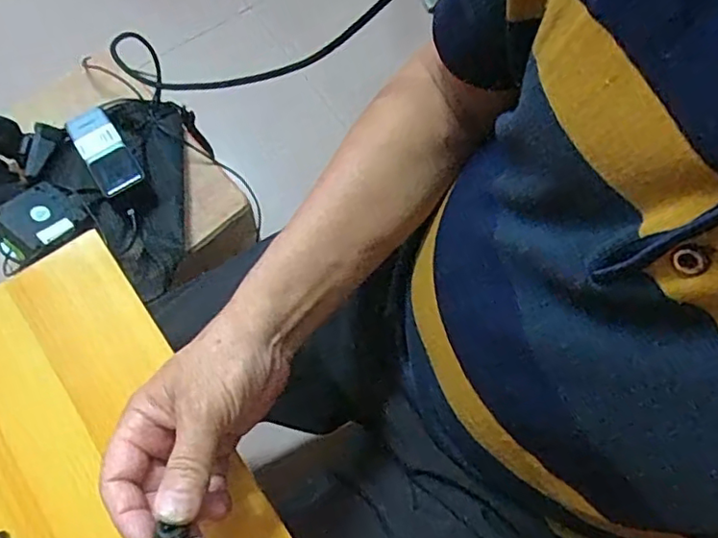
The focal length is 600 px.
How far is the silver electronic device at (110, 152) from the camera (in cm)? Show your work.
Opposite edges: (83, 113), (128, 189)
Physical span ≈ 10.8 cm
Span in pixels = sqrt((128 - 83)^2 + (189 - 113)^2) = 88 px
Depth = focal length * physical span / span in pixels = 600 * 10.8 / 88 = 73.6 cm
